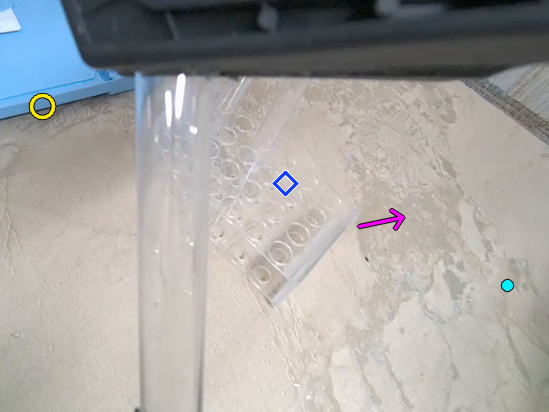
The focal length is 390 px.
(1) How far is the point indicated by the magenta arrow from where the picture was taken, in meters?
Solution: approximately 0.338 m
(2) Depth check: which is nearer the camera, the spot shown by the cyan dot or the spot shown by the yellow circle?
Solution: the spot shown by the yellow circle
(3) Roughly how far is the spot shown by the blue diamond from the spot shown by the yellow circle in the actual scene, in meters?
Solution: approximately 0.186 m
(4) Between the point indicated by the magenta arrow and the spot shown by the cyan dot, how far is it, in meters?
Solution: approximately 0.087 m
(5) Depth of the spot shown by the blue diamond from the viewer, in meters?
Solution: approximately 0.309 m
